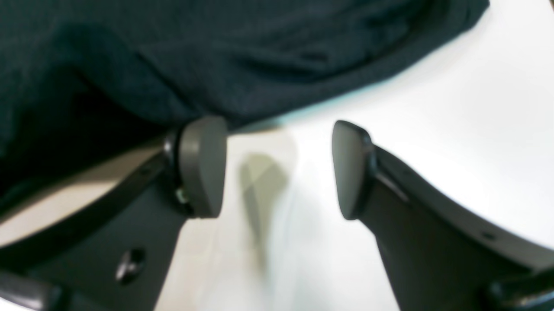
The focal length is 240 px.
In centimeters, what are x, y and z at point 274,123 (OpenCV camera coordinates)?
(-0.2, -1.8, 13.0)

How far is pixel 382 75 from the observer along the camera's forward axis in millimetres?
137

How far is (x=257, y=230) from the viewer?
12.6 cm

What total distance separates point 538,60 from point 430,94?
0.265 ft

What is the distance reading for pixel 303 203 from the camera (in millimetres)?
129

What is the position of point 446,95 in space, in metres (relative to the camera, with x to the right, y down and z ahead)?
(0.101, -0.036, 0.141)

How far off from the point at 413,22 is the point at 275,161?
123 mm

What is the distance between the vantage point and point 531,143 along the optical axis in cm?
14.2

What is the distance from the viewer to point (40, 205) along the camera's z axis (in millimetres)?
118

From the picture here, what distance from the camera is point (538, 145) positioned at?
14.2 centimetres

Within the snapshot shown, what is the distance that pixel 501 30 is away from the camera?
0.149 metres

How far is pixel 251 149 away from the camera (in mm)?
130

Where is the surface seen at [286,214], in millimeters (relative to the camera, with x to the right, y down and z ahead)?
(5, 32, 128)

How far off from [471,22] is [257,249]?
0.190 metres

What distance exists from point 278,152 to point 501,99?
14.1 cm

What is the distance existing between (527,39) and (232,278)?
0.765ft

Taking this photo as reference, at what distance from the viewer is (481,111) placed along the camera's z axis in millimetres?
142
